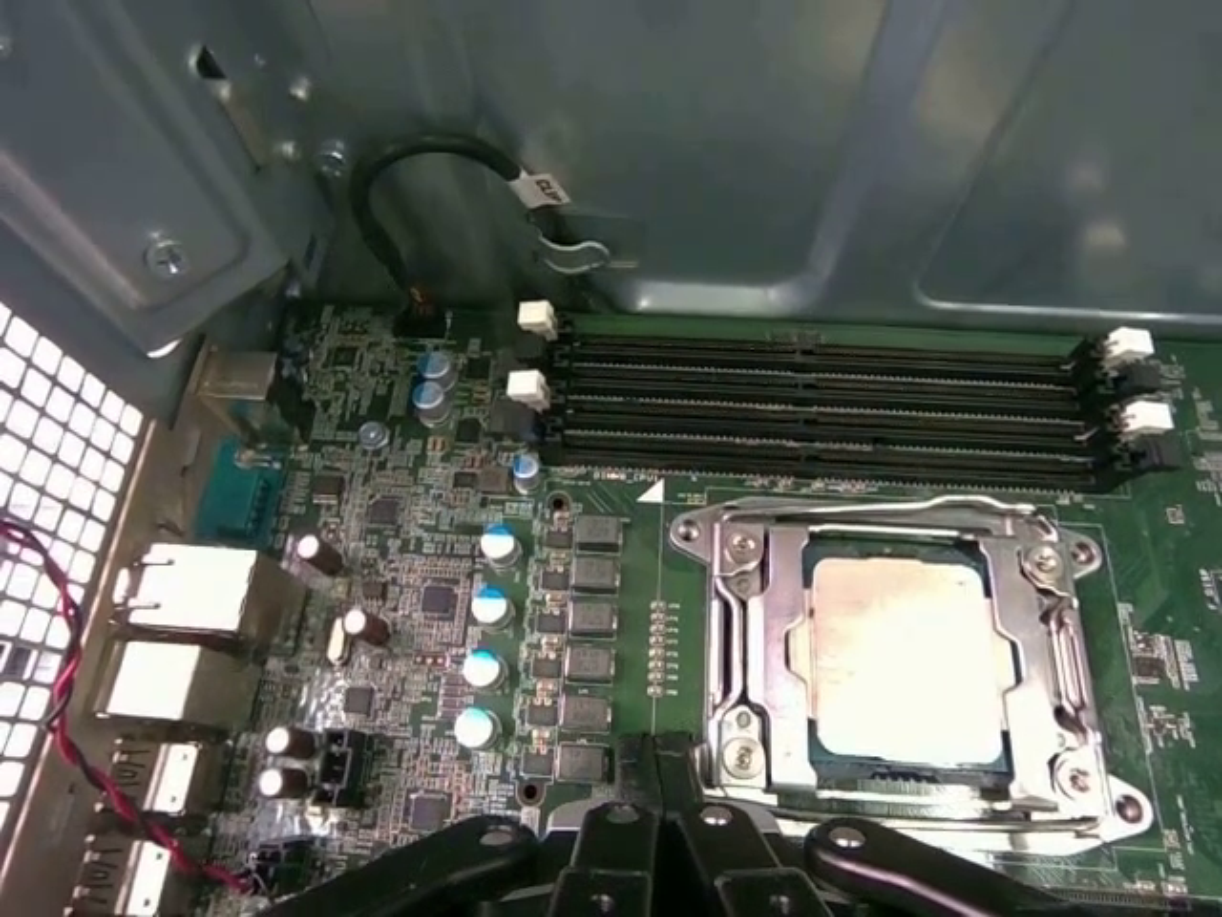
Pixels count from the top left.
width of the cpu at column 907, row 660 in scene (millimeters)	45
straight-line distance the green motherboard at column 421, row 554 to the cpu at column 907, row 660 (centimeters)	11.5
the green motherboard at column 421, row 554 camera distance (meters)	0.185
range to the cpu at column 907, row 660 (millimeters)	165
